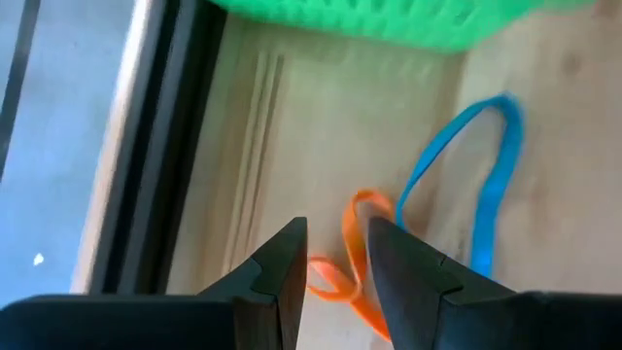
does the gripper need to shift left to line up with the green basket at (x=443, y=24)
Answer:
no
